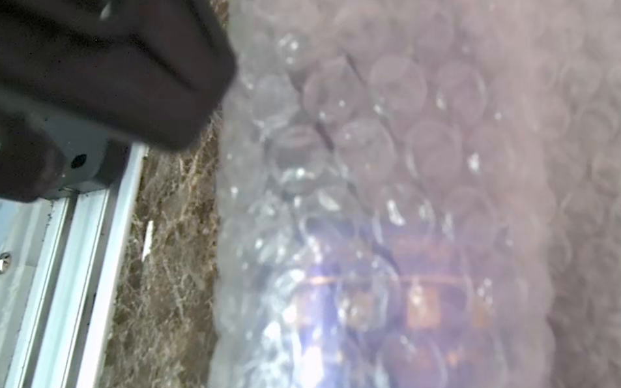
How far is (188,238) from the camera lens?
175mm

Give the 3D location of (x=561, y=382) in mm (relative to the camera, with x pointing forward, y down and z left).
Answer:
(91, 40, -56)

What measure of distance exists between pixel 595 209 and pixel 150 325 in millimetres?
153

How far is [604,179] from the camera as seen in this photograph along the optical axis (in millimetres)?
97

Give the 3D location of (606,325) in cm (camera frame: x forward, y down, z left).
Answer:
(8.8, 2.7, -6.6)

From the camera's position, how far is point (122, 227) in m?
0.20

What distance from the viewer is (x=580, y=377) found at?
0.09 metres

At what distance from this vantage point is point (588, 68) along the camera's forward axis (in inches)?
4.19

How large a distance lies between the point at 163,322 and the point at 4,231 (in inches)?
5.16

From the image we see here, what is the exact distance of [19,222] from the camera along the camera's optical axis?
0.24 meters

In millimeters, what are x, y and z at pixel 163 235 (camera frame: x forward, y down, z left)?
(184, 15, 57)

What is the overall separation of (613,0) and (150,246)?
7.00 inches

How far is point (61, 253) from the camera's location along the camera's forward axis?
0.722 feet

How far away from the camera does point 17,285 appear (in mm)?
223

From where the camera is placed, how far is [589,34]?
109mm

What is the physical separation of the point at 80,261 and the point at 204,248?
0.248 feet

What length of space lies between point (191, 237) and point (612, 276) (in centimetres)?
14.0
